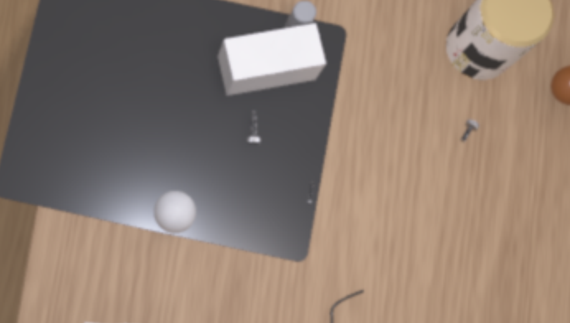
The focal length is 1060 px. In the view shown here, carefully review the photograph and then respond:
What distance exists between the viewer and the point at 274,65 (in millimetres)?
1085

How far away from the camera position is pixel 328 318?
1087 millimetres

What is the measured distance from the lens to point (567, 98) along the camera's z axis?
1.16 m

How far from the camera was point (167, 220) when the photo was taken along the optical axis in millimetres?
1040

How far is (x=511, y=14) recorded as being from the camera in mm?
1084

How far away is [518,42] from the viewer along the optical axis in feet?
3.54

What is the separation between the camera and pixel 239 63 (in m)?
1.08
